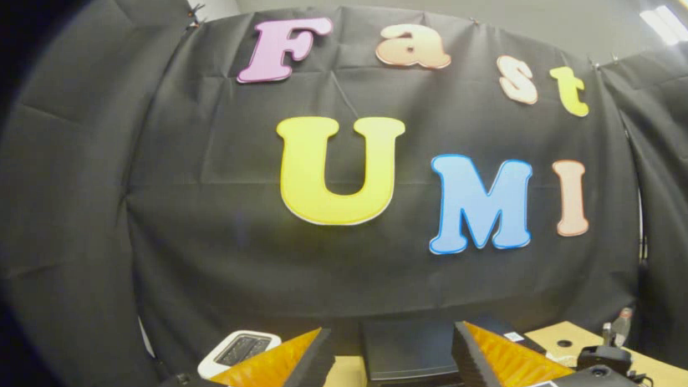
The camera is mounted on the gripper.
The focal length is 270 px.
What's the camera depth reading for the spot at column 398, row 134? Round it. approx. 71 cm
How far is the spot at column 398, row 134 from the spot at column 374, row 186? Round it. approx. 18 cm
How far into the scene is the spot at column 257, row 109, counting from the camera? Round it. approx. 72 cm
